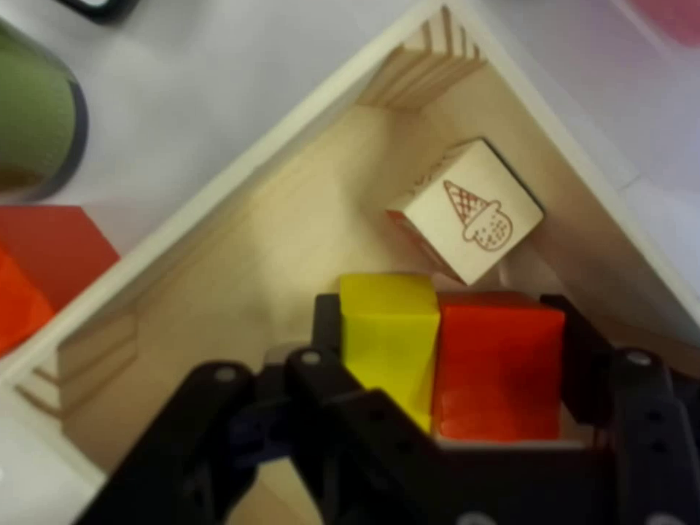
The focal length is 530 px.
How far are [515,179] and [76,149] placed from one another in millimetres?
123

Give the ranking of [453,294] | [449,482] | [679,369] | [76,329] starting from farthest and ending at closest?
[453,294], [679,369], [76,329], [449,482]

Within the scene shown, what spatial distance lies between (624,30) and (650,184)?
5.1 cm

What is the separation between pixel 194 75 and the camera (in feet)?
0.527

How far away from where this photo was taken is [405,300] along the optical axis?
0.152 meters

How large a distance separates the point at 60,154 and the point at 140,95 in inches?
1.24

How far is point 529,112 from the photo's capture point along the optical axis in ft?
0.404

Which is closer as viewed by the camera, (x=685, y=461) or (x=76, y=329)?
(x=685, y=461)

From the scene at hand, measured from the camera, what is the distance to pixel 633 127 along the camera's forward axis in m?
0.181

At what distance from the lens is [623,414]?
9.6 cm

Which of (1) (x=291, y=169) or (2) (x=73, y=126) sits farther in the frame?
(1) (x=291, y=169)

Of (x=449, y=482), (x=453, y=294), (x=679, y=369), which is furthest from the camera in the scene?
(x=453, y=294)

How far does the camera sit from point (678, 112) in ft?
0.597

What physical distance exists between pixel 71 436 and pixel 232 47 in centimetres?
11.6

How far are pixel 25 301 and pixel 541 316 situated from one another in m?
0.123

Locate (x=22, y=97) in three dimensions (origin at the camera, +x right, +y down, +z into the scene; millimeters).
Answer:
(-73, -37, 118)

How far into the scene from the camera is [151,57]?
15.8 centimetres

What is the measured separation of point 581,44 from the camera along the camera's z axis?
17.5 cm

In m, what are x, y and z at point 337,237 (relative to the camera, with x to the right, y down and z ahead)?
(-0.004, -0.008, 0.170)

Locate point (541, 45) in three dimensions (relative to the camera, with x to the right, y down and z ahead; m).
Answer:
(0.061, -0.070, 0.173)

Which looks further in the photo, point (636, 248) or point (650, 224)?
point (650, 224)

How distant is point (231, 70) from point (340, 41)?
0.114 feet

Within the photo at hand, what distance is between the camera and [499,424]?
14.6 centimetres
